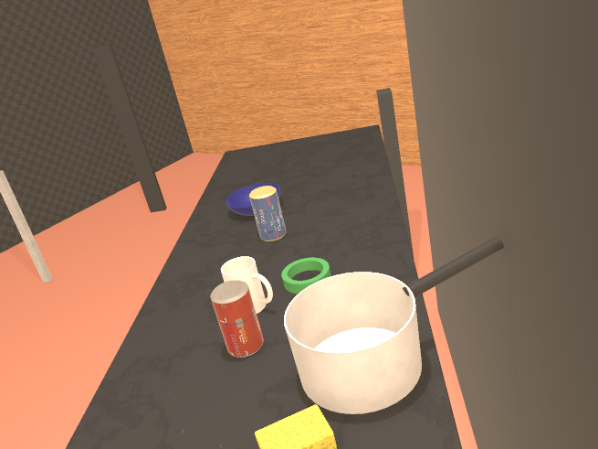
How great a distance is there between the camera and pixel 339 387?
30.36 inches

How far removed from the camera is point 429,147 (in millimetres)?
1696

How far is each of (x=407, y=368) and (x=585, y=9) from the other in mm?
522

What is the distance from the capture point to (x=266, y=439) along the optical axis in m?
0.734

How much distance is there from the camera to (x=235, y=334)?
93.0cm

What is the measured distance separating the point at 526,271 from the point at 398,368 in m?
0.228

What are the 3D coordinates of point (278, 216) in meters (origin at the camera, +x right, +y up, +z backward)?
(-0.050, 0.020, -1.305)

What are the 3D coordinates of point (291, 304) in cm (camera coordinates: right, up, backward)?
(-1.1, -12.6, -86.8)

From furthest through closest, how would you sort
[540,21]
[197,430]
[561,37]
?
[197,430], [540,21], [561,37]

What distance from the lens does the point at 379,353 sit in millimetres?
743

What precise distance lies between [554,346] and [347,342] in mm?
342

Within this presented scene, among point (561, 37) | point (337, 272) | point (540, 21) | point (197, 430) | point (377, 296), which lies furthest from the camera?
point (337, 272)

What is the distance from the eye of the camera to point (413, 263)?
1110mm

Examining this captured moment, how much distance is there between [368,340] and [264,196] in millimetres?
481

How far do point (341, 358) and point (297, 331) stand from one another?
0.154 m

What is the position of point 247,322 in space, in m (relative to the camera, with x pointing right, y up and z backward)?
(-0.086, -0.165, -0.929)

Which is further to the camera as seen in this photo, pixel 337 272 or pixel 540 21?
pixel 337 272

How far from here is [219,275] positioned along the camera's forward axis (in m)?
1.229

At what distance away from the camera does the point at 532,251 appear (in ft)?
2.364

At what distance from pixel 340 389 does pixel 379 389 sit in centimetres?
5.4

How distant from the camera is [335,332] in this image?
952 millimetres

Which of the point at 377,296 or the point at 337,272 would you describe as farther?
the point at 337,272
